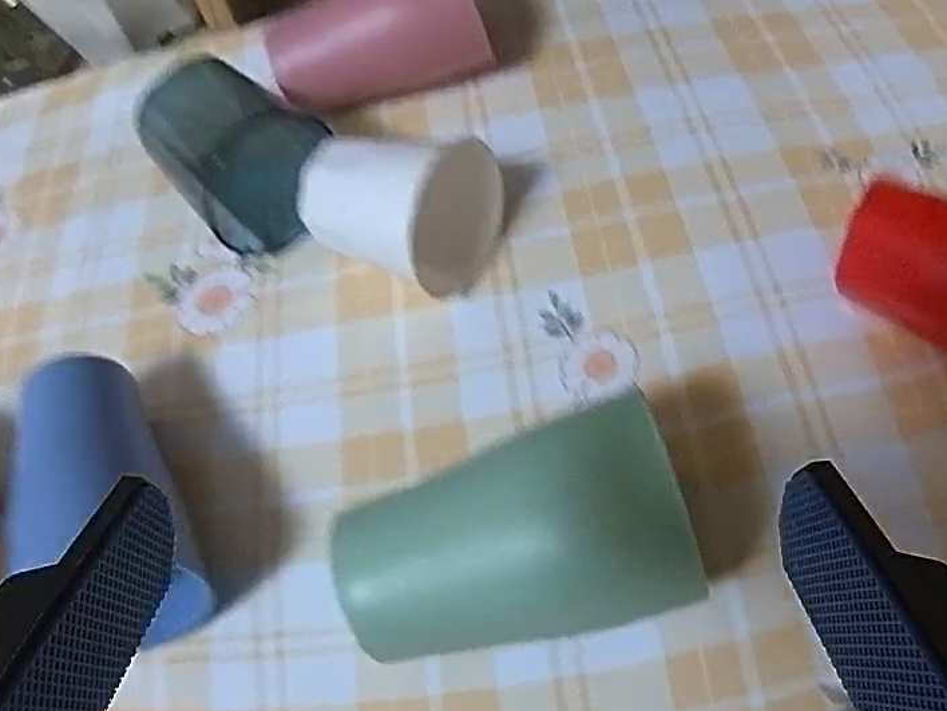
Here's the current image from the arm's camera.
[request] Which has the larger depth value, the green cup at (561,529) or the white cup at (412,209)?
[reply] The white cup.
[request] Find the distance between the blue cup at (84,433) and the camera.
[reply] Around 26.8 centimetres.
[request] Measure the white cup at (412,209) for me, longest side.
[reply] Around 8.5 centimetres.
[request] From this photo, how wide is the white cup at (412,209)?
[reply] Around 5.1 centimetres.
